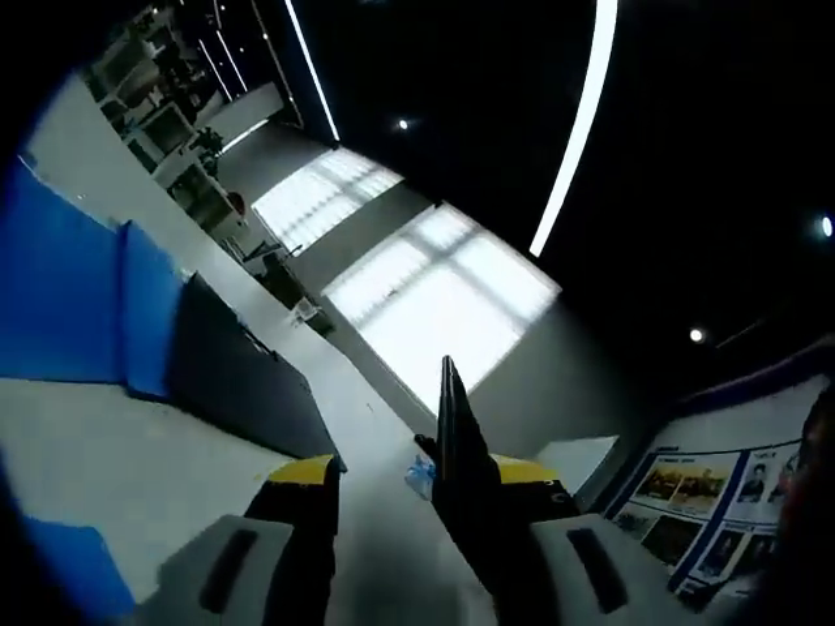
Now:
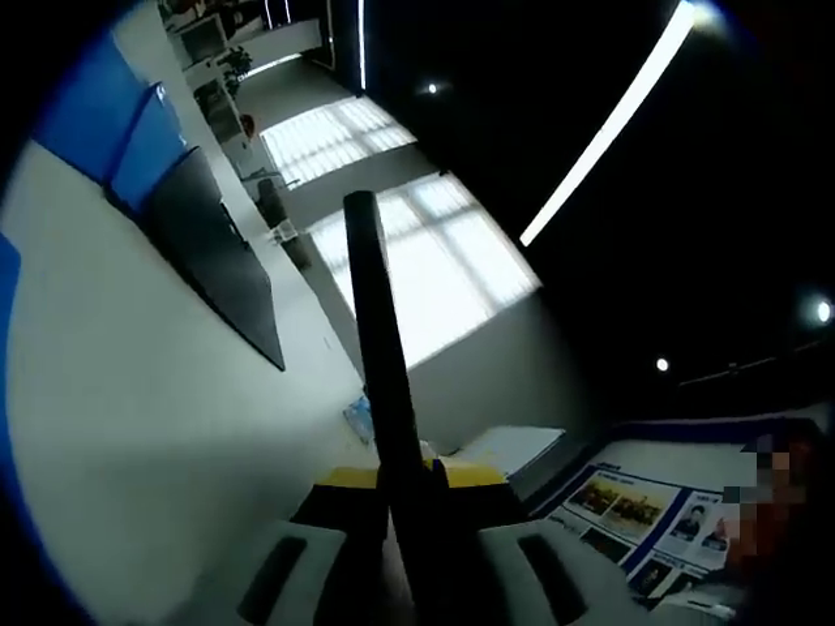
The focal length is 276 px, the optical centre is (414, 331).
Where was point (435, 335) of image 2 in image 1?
[473, 365]
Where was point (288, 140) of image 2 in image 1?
[281, 207]
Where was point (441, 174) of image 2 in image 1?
[437, 206]
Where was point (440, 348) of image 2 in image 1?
[481, 378]
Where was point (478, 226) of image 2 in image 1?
[486, 248]
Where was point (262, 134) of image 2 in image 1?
[254, 207]
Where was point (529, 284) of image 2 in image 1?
[549, 293]
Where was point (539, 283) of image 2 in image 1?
[559, 289]
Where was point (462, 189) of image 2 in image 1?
[461, 216]
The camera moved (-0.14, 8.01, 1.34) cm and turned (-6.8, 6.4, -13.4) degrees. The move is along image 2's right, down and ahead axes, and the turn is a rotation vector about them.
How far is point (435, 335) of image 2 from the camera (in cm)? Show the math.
In image 1: (473, 365)
Lens distortion: small
Corrected for the turn = (473, 365) rotated by (6.8, -6.4, 13.4) degrees = (436, 341)
Parallax in y = 341 - 335 = 6 px, too small to triangulate
Depth: about 240.2 cm
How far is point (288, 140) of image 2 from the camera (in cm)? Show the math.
In image 1: (281, 207)
Lens distortion: too large to triangulate
Depth: about 311.6 cm
